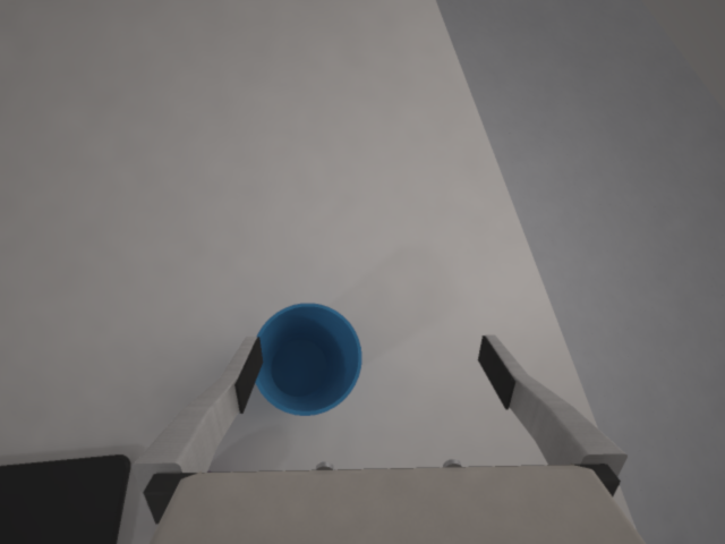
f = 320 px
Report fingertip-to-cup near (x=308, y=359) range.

180 mm away.

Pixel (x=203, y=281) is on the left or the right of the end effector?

Looks like left.

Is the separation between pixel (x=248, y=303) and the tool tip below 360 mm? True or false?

true

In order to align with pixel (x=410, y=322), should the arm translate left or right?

Easy: right.

